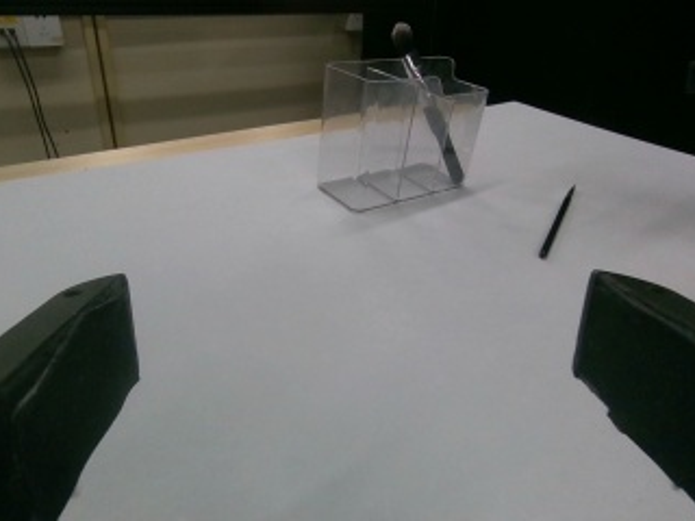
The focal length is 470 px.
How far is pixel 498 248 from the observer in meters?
0.35

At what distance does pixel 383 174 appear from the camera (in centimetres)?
36.5

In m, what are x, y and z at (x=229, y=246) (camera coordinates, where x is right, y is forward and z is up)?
(-0.080, 0.312, 0.009)

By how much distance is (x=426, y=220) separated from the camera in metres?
0.37

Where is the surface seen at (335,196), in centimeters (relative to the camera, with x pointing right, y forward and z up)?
(-1.1, 38.5, 5.2)

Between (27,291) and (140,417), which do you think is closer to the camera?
(140,417)

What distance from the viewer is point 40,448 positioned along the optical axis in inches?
2.34

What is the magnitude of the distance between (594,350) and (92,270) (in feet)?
0.89

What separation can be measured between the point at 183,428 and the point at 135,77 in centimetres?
141.1

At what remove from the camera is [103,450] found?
0.18 metres

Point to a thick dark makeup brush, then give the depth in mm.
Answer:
[428, 103], 354 mm

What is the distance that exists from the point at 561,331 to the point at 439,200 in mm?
163

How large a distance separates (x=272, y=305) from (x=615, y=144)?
0.51 meters

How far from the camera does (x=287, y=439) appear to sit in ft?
0.64

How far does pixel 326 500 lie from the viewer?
17.6 centimetres

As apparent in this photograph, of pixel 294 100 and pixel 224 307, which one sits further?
pixel 294 100

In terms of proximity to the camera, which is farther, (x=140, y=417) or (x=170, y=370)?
(x=170, y=370)

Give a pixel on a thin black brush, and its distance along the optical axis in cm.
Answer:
[557, 224], 38.3 cm

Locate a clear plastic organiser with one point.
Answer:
(396,131)

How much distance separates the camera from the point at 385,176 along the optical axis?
36.9 centimetres
